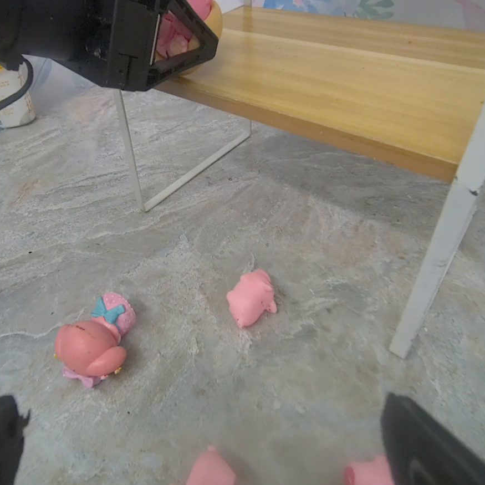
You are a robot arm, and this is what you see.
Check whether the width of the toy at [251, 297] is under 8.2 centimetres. Yes
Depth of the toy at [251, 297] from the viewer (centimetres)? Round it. 30 centimetres
